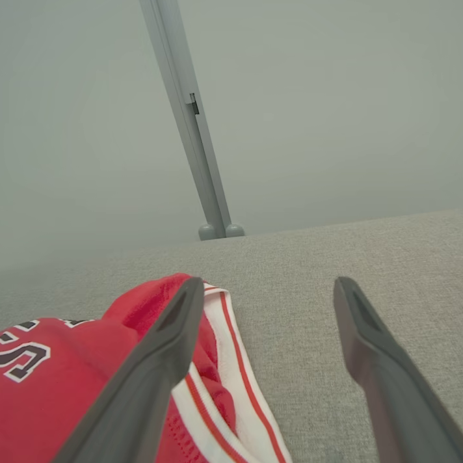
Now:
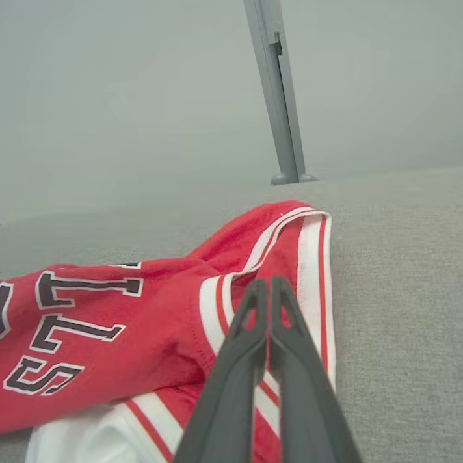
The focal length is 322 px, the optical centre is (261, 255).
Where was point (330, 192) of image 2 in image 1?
[239, 251]
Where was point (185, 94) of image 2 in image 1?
[103, 148]
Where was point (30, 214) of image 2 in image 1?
out of view
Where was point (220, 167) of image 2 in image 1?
[144, 219]
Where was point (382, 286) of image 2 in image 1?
[274, 360]
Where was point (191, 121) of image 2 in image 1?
[111, 175]
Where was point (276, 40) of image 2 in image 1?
[192, 100]
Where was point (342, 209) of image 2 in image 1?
[247, 271]
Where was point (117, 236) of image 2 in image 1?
[4, 308]
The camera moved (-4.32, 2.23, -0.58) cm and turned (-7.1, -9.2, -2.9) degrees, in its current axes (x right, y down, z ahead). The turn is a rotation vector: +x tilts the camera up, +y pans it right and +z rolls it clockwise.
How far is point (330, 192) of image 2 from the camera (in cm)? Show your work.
In image 1: (239, 251)
Lens distortion: small
With the camera's turn undone = (239, 251) rotated by (7.1, 9.2, 2.9) degrees = (292, 211)
Parallax in x = 292 − 330 = -38 px
Pixels from centre = 292 − 261 = 31 px
Depth = (focal length × move right − pixels from centre × move ahead) ÷ parallax = (322 × (-4.32) − 31 × (-0.58)) ÷ (-38) = (-1391.04 − (-17.98)) ÷ (-38) = -1373.06 ÷ (-38) = 36.1 cm
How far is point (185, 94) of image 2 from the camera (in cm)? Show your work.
In image 1: (103, 148)
Lens distortion: small
With the camera's turn undone = (103, 148) rotated by (7.1, 9.2, 2.9) degrees = (163, 103)
Parallax in x = 163 − 185 = -22 px
Pixels from centre = 163 − 261 = -98 px
Depth = (focal length × move right − pixels from centre × move ahead) ÷ parallax = (322 × (-4.32) − (-98) × (-0.58)) ÷ (-22) = (-1391.04 − 56.84) ÷ (-22) = -1447.88 ÷ (-22) = 65.8 cm
